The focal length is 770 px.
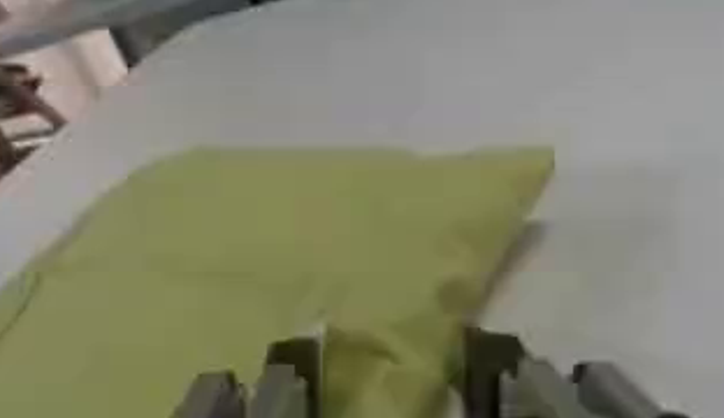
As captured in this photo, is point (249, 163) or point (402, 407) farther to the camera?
point (249, 163)

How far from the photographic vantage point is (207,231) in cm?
35.9

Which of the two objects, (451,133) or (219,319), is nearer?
(219,319)

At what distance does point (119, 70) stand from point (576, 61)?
236.4 centimetres

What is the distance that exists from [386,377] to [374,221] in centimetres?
8.5

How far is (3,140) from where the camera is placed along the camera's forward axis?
2.67m

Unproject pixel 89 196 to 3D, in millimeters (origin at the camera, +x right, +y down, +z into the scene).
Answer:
(-169, -8, 479)

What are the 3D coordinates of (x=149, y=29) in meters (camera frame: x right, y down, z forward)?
(-0.534, -0.452, 1.935)

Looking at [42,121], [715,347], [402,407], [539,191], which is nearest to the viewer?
[715,347]

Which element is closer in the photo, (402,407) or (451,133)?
(402,407)

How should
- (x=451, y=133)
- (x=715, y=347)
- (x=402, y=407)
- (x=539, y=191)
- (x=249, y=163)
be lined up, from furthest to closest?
1. (x=249, y=163)
2. (x=451, y=133)
3. (x=539, y=191)
4. (x=402, y=407)
5. (x=715, y=347)

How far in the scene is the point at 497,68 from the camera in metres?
0.37

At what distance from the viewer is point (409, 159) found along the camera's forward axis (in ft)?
1.06

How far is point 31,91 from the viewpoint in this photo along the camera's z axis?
2600mm

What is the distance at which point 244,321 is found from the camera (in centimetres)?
28.7

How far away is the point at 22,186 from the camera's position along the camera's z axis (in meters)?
0.56

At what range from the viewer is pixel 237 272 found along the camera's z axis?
316 millimetres

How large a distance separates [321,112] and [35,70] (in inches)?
103.02

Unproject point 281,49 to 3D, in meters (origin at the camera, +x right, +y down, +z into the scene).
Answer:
(-0.056, -0.112, 0.542)

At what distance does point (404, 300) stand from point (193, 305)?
101 millimetres

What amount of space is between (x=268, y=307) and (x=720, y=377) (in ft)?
0.53

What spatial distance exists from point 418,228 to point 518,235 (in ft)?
0.13

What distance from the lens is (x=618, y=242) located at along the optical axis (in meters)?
0.23
